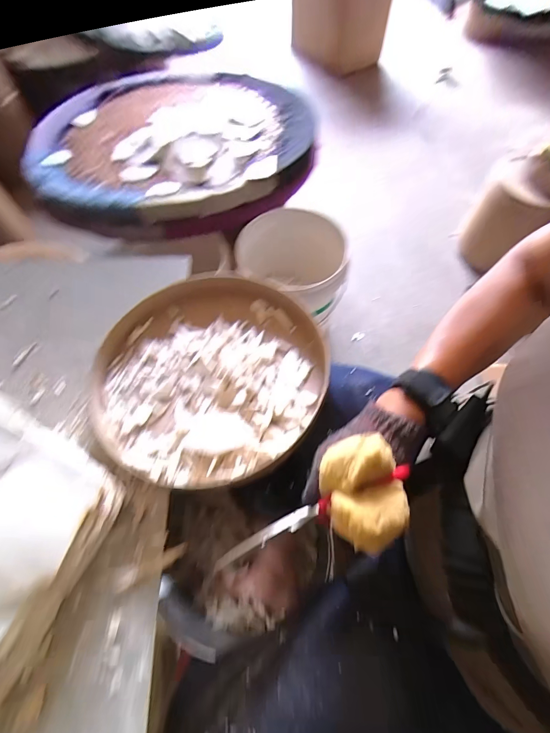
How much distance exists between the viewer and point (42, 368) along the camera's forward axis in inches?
18.18

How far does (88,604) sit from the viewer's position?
33.5cm

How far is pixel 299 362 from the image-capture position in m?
0.452

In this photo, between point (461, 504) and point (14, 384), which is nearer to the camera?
point (461, 504)

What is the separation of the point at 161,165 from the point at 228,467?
0.854 meters

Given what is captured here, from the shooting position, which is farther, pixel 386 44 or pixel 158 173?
pixel 386 44

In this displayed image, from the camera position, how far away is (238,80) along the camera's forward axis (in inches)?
41.01

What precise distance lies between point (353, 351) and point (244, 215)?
20.54 inches

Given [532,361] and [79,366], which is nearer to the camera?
[532,361]

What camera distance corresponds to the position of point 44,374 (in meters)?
0.458

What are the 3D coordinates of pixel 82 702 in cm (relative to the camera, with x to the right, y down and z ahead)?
(-17.9, 31.3, 30.1)

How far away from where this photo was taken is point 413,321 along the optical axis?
1.061 metres

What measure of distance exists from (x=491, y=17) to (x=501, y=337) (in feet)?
5.464

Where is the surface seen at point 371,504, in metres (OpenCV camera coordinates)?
(0.074, 0.106, 0.249)

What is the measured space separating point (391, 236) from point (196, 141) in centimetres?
83.4

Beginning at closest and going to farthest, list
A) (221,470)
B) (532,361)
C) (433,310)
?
(532,361)
(221,470)
(433,310)

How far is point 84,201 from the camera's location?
0.814m

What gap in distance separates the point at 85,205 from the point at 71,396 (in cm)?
60.7

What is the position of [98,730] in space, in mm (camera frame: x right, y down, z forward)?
(-160, 329, 292)

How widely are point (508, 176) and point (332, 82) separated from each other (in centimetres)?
75.0

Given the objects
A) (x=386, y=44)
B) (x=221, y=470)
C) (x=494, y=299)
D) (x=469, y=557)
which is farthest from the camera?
(x=386, y=44)

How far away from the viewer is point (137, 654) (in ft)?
1.039

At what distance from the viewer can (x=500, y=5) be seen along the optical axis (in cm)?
119.5
